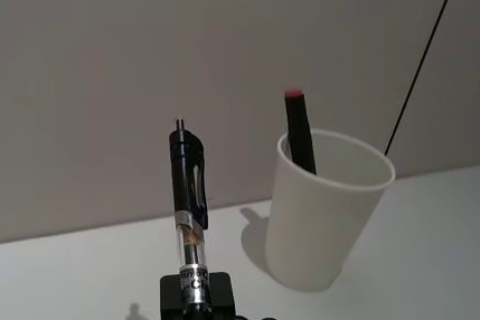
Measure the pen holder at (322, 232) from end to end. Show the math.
Real span ≈ 12.8 cm
Endpoints: (320, 290), (338, 133)
Apparent span = sqrt((338 - 320)^2 + (290 - 133)^2) = 158 px
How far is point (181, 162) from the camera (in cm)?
18.5
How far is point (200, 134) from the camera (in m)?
0.389
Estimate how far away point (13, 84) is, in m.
0.302
